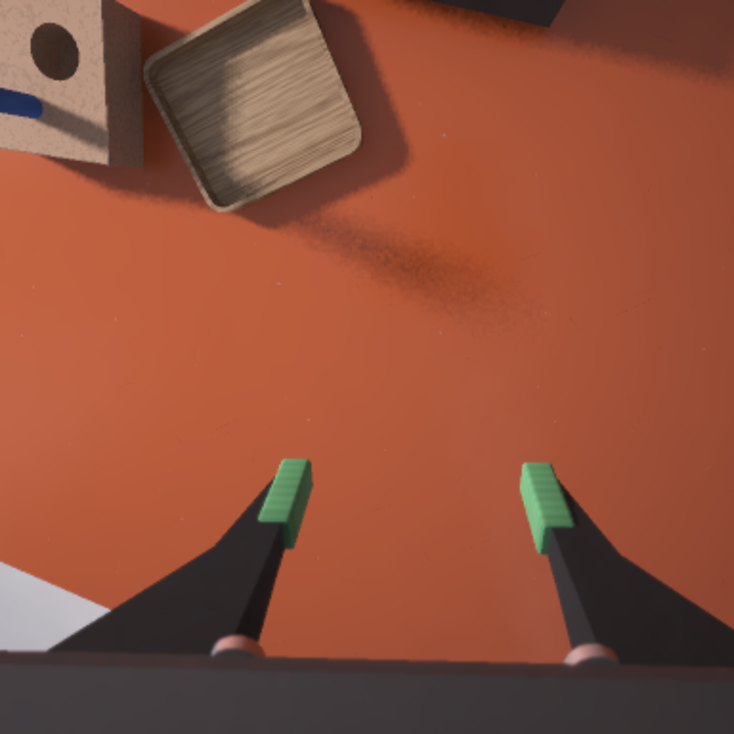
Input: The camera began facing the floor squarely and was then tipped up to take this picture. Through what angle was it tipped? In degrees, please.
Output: about 21 deg
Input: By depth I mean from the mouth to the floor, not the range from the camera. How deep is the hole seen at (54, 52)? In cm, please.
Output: about 1.6 cm
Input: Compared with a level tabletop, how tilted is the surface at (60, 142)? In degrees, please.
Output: about 0 deg
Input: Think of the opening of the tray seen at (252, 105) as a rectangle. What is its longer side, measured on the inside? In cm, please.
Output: about 7.2 cm
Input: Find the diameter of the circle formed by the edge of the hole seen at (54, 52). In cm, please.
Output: about 2.0 cm
